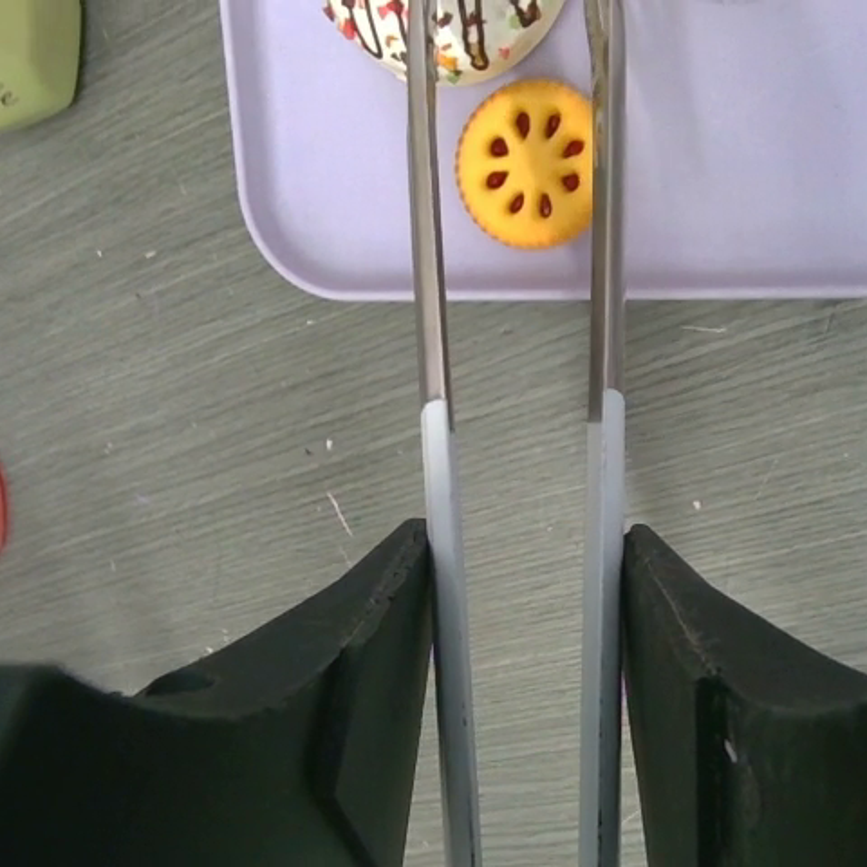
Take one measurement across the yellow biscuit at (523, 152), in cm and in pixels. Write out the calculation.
True span ~ 4.5 cm
Opposite edges: (523, 80), (523, 248)
Apparent span = 248 - 80 = 168 px
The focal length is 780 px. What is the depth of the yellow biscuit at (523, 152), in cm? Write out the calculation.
Distance from the camera = focal length * true span / apparent span = 780 * 4.5 / 168 = 20.9 cm
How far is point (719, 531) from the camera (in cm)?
24.0
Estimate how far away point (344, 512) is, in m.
0.273
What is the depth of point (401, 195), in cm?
23.8
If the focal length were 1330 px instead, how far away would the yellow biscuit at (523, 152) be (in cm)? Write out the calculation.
Distance from the camera = focal length * true span / apparent span = 1330 * 4.5 / 168 = 35.6 cm
